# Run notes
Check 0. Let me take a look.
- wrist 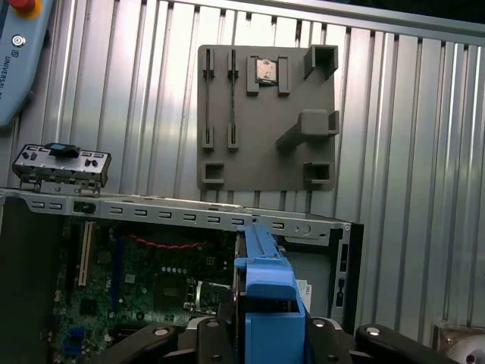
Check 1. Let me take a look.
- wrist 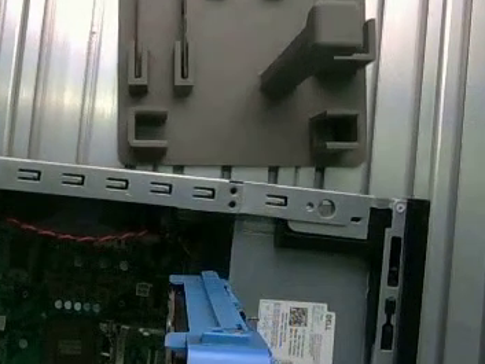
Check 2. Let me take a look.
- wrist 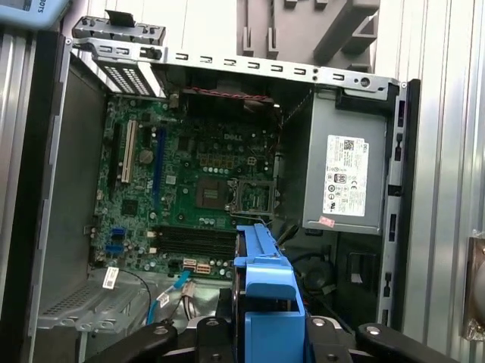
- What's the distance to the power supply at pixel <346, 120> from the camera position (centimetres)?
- 29.7 cm
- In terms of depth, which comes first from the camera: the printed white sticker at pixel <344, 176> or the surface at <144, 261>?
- The printed white sticker at pixel <344, 176>
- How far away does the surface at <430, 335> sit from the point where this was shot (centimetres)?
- 46.0 cm
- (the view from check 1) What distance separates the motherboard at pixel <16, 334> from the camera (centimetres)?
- 39.7 cm
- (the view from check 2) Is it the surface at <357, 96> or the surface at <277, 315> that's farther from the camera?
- The surface at <357, 96>
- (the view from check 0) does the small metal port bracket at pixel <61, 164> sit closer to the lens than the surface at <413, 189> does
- Yep
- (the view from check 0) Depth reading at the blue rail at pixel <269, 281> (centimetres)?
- 11.0 cm
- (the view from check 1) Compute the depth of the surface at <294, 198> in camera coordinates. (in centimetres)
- 28.4 cm
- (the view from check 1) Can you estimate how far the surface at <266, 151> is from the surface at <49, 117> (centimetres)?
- 17.9 cm
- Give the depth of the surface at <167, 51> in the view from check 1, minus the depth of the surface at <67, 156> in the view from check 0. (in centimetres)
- 13.3 cm
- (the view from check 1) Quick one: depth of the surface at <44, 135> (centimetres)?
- 43.0 cm
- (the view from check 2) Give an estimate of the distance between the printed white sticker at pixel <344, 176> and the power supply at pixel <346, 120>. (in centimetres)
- 5.5 cm
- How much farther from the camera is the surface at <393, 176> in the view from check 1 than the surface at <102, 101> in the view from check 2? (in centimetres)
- 7.3 cm
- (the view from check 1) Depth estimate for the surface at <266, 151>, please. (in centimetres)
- 45.5 cm
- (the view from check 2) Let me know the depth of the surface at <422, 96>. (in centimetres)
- 47.2 cm
